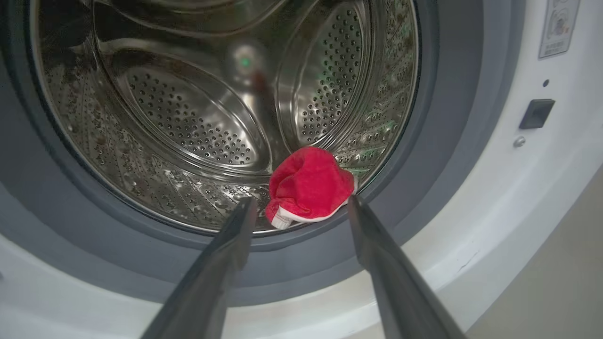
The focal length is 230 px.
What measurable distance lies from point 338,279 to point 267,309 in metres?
0.074

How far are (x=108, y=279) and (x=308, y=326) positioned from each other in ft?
0.600

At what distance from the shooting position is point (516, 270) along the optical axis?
0.202 m

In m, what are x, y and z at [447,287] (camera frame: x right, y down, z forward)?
(0.140, 0.104, 0.217)

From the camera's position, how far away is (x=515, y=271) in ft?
0.664

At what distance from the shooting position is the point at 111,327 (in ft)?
0.622

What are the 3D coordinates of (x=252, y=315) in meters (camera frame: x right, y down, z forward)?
(-0.049, 0.131, 0.220)

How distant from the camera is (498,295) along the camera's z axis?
21.8cm

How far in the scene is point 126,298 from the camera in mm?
175

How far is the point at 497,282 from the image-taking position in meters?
0.211

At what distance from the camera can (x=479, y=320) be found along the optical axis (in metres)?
0.234

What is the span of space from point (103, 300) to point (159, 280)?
0.042m

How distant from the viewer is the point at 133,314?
184 mm
